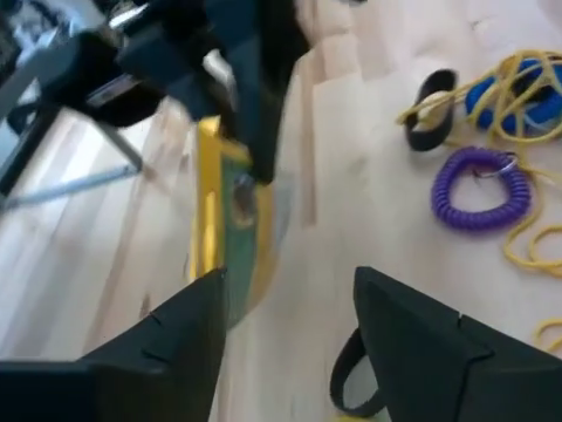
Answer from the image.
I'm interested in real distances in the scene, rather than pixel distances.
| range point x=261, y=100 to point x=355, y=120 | 16.7 cm |
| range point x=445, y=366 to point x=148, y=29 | 16.4 cm |
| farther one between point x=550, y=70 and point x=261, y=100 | point x=550, y=70 |
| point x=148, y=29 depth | 16.0 cm |
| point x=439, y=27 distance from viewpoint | 33.0 cm |
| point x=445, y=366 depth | 6.6 cm |
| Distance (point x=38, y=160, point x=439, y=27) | 50.6 cm |
